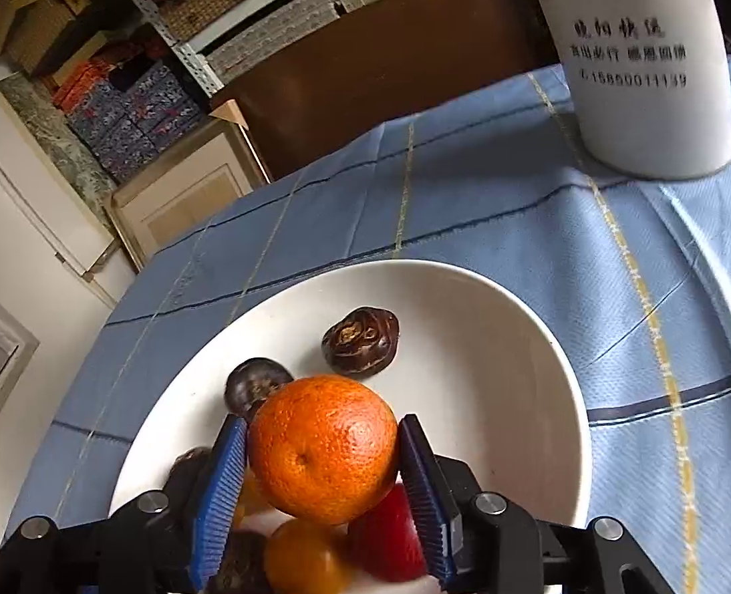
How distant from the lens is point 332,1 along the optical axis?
34.28 inches

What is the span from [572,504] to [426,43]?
1030mm

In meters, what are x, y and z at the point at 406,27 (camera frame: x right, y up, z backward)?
(0.117, 0.661, -0.850)

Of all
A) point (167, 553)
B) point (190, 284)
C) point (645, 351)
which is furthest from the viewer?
point (190, 284)

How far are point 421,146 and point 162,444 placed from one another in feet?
1.21

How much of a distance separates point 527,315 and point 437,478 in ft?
0.33

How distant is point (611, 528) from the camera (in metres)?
0.07

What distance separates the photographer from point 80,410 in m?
0.38

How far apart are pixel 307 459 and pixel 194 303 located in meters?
0.36

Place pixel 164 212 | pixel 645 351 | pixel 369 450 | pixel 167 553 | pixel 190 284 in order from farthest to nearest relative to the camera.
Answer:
pixel 164 212, pixel 190 284, pixel 645 351, pixel 369 450, pixel 167 553

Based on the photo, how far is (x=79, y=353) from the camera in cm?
112.3

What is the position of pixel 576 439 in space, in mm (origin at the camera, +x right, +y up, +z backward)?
(72, -46, -119)

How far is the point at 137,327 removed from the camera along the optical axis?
1.485 ft

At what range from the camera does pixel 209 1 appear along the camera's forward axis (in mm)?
820

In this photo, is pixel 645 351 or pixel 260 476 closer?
pixel 260 476

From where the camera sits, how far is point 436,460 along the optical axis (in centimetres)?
9.4

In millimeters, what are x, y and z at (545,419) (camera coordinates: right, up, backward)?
(69, -45, -141)

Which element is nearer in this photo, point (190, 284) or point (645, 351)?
point (645, 351)

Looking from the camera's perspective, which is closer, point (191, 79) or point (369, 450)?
point (369, 450)

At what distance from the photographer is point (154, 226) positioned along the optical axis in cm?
124.2

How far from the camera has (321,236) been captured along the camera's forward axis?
382 mm

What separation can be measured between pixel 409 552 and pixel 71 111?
168.4cm

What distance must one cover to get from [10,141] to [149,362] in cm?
128.0
